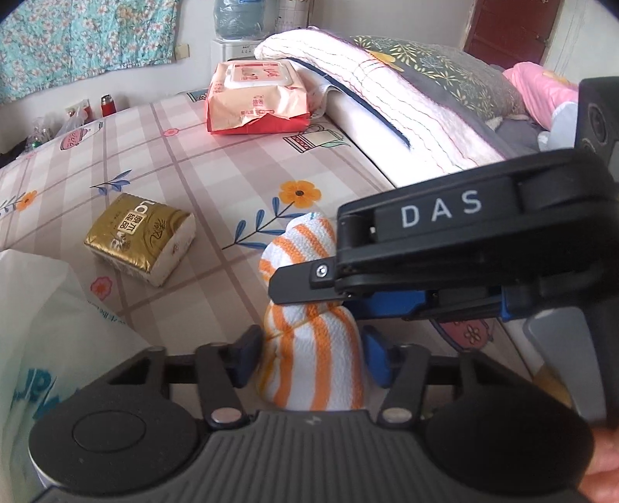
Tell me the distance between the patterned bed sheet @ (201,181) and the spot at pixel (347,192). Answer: Somewhere around 14.3 cm.
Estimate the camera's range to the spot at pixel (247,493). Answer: Roughly 3.8 cm from the viewpoint.
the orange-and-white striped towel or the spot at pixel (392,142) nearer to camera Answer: Should be the orange-and-white striped towel.
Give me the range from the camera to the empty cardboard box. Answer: I don't see any empty cardboard box in this image.
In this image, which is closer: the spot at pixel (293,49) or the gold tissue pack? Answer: The gold tissue pack is in front.
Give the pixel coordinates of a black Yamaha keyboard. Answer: I can't spot any black Yamaha keyboard.
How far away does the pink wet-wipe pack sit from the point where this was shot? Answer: Its depth is about 27.9 cm.
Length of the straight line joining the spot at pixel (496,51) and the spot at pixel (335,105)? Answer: About 256.8 cm.
